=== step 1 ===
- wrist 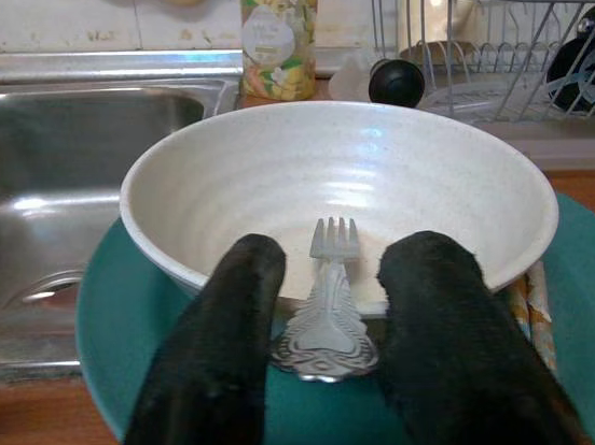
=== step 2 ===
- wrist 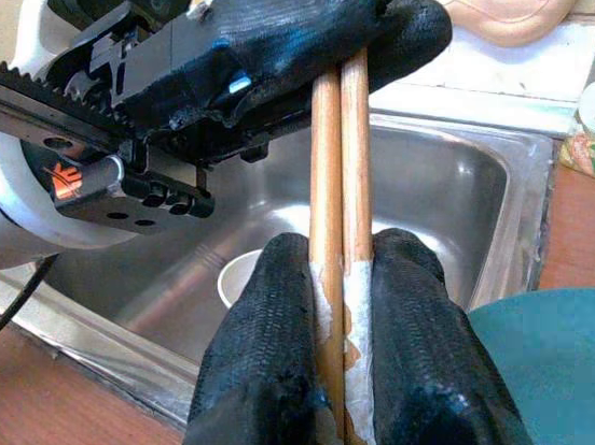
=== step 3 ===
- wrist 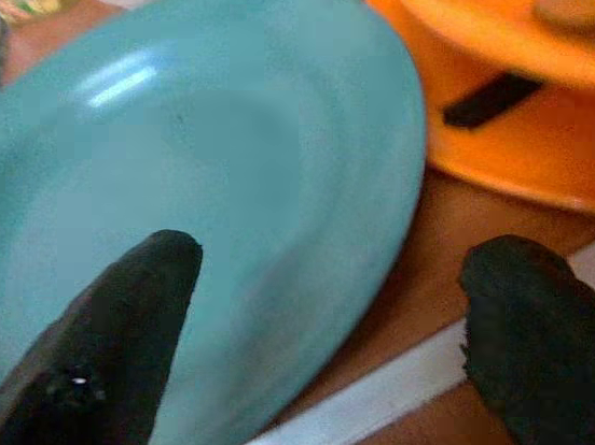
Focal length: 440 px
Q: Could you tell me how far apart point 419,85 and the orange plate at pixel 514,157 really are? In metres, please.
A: ~0.035 metres
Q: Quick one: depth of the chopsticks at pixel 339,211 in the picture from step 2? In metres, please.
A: ~0.090 metres
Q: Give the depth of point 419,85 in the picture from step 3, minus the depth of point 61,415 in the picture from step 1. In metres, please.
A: -0.030 metres
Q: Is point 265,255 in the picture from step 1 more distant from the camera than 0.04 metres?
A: yes
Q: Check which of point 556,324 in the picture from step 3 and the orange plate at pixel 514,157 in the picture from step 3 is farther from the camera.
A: the orange plate at pixel 514,157 in the picture from step 3
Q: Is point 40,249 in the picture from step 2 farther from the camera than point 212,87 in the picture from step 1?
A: no
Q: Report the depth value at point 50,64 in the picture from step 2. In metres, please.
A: ~0.125 metres
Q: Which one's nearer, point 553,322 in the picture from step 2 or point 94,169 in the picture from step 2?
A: point 94,169 in the picture from step 2
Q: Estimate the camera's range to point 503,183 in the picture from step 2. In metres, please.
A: ~0.391 metres
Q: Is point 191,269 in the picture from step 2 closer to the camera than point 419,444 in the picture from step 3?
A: no
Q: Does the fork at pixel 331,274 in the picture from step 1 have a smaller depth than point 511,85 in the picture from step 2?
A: yes
